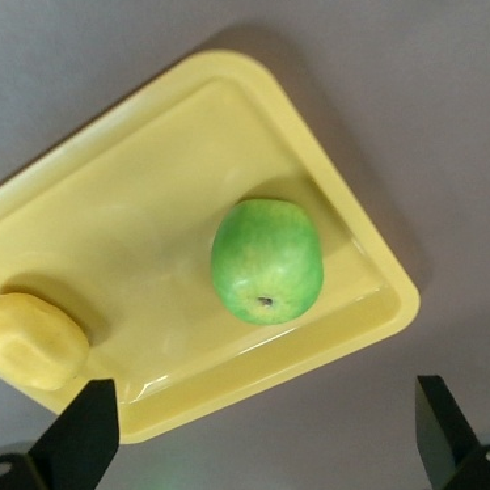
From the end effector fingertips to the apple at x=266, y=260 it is 0.15 m.
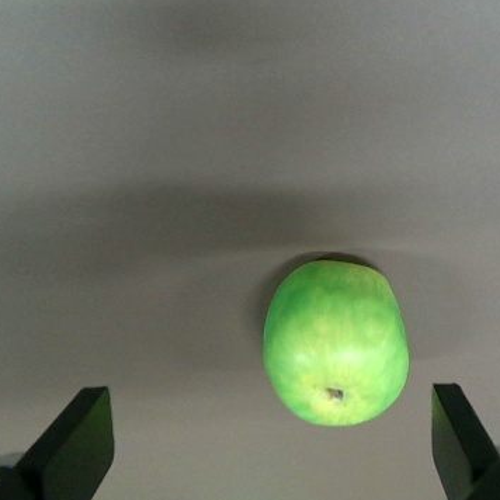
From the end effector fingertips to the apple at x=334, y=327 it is 0.10 m.
